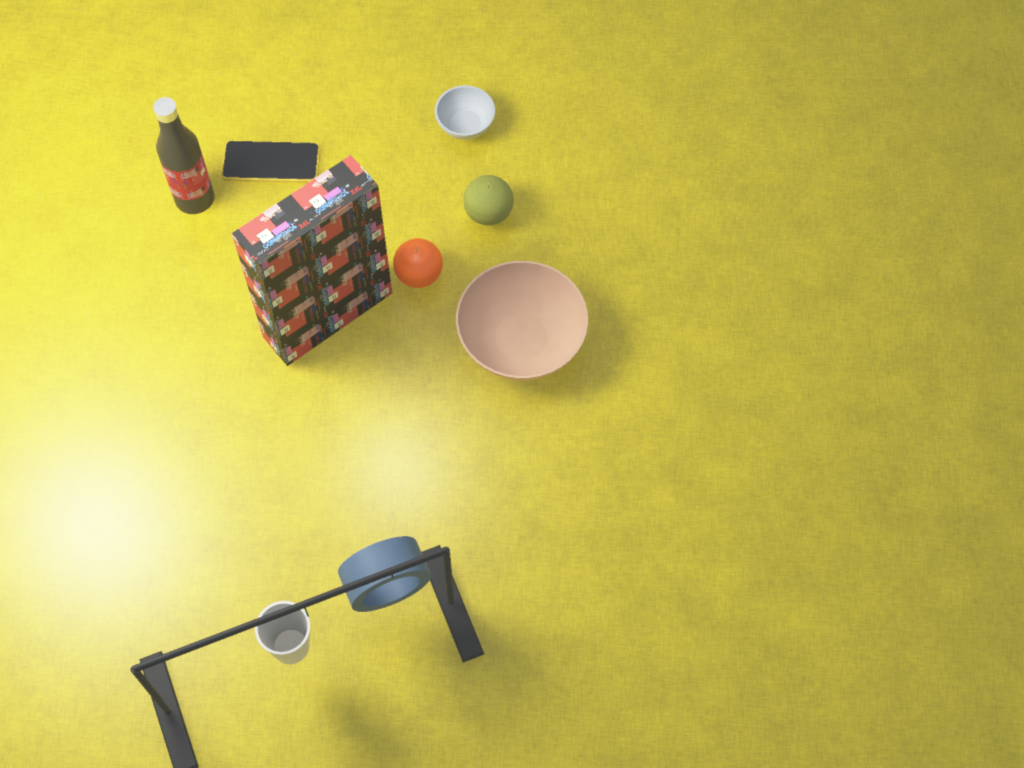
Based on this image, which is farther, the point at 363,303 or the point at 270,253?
the point at 363,303

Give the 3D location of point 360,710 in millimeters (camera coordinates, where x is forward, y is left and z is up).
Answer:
(2027, 194, -419)

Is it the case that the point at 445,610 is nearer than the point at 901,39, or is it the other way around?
the point at 445,610

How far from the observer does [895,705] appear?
203.4 cm

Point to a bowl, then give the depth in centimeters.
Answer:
(521,320), 226.4 centimeters

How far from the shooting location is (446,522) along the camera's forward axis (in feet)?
7.010

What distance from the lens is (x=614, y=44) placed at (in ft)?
8.129

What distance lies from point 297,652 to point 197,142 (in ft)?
2.500

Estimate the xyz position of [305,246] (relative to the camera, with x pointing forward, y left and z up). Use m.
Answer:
(2.015, 0.263, 0.175)

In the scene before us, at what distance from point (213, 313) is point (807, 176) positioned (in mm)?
905

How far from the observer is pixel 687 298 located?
7.499ft

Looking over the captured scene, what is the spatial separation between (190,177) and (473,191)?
40.5cm

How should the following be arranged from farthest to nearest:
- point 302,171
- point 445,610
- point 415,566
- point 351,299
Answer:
point 302,171, point 351,299, point 445,610, point 415,566

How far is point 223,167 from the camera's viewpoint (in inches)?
93.18

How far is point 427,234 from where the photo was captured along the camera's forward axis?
2.329 m

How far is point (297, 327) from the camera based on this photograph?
7.108 ft

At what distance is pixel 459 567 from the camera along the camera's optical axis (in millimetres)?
2110

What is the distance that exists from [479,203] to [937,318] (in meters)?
0.680
